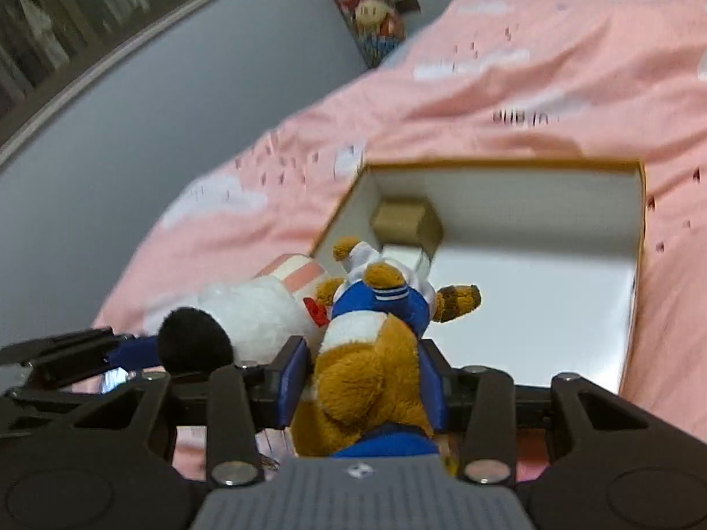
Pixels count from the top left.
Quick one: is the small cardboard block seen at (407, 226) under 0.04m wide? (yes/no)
No.

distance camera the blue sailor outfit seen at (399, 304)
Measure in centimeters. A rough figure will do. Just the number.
14

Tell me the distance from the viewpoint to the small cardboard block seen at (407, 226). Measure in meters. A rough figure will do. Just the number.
0.45

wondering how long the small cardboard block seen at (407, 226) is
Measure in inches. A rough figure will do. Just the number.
3

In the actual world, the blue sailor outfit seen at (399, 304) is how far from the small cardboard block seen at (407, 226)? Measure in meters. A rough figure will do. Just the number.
0.31

